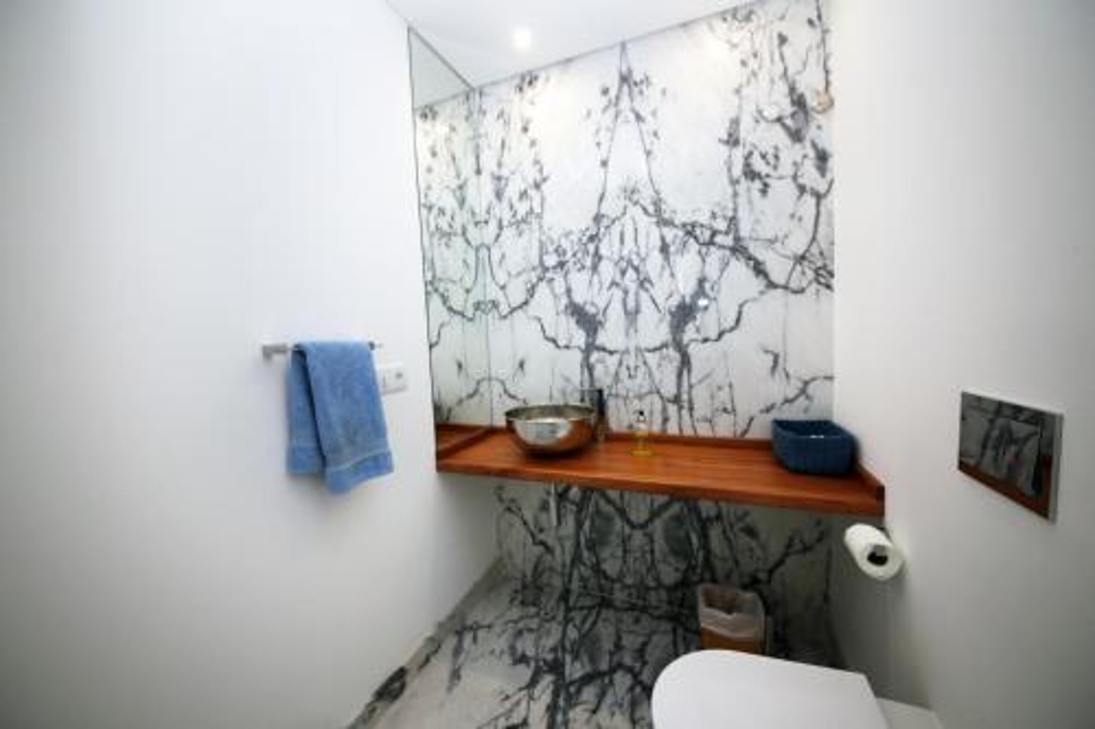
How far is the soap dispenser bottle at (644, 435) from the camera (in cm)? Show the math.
Edges: (642, 409), (642, 455)
True size ≈ 20.1 cm
Size in the image = 455 - 409 = 46 px
Focal length ≈ 380 px
Depth = focal length · true size / size in the image = 380 · 20.1 / 46 = 166.0 cm
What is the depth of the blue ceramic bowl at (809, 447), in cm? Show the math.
Edges: (771, 447), (858, 447)
True size ≈ 28.1 cm
Size in the image = 858 - 771 = 87 px
Depth = focal length · true size / size in the image = 380 · 28.1 / 87 = 122.7 cm
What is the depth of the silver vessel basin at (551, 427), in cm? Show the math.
Edges: (506, 427), (597, 427)
True size ≈ 35.4 cm
Size in the image = 597 - 506 = 91 px
Depth = focal length · true size / size in the image = 380 · 35.4 / 91 = 147.8 cm
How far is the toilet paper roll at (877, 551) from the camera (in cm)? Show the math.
Edges: (851, 524), (893, 578)
True size ≈ 16.8 cm
Size in the image = √((893 - 851)² + (578 - 524)²) = 68 px
Depth = focal length · true size / size in the image = 380 · 16.8 / 68 = 93.9 cm
